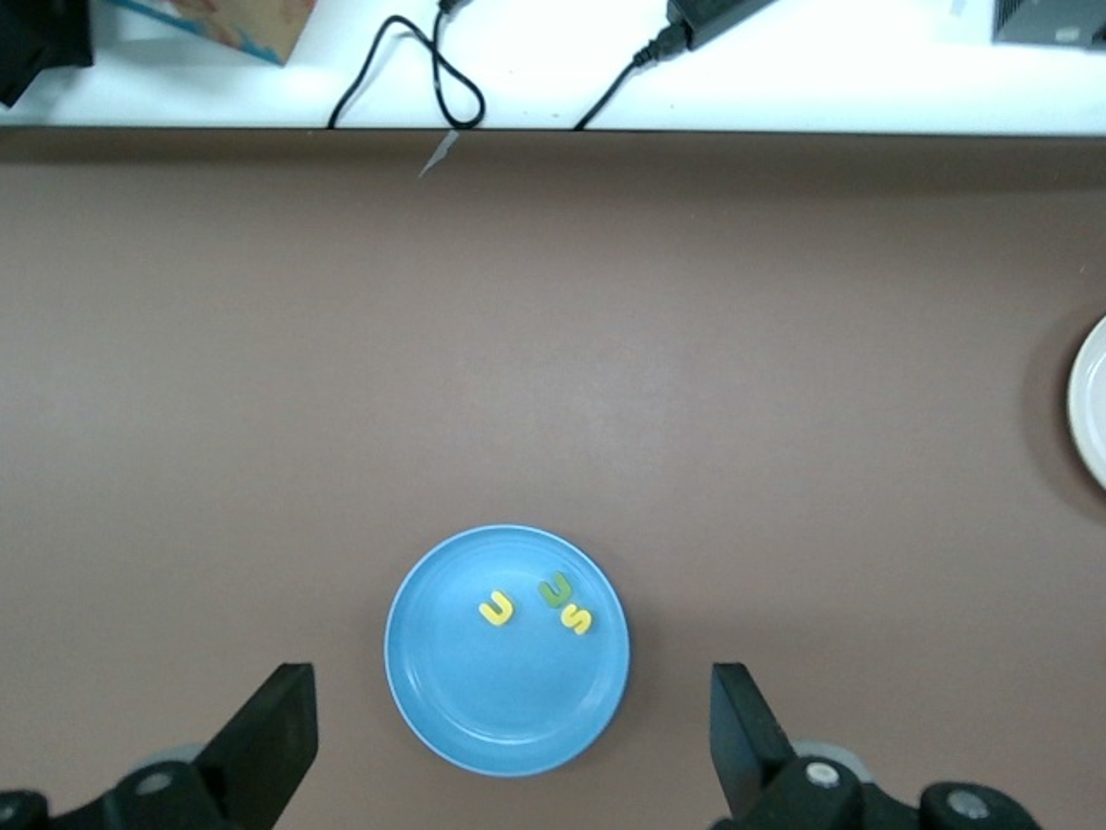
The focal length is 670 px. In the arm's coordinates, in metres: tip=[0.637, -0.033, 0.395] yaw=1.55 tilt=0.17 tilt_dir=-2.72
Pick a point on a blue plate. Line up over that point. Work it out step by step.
Blue plate: pixel (508, 699)
Spot straight below the gripper: (584, 529)
Gap right in the image ≈ -0.063 m
Gap up in the image ≈ -0.137 m
Image right, in the arm's axes = (cos(yaw), sin(yaw)) = (cos(1.55), sin(1.55)) = (0.021, 1.000)
Image up, in the arm's axes = (-sin(yaw), cos(yaw)) = (-1.000, 0.021)
Move = gap right * image right + gap up * image up = -0.063 * (0.021, 1.000) + (-0.137) * (-1.000, 0.021) = (0.136, -0.066) m
Target = tip + move = (0.637, -0.033) + (0.136, -0.066) = (0.773, -0.099) m
Length of the move = sqrt(0.136^2 + (-0.066)^2) = 0.151 m
Lined up before the move (within 0.02 m)? 0.151 >= 0.02, so no
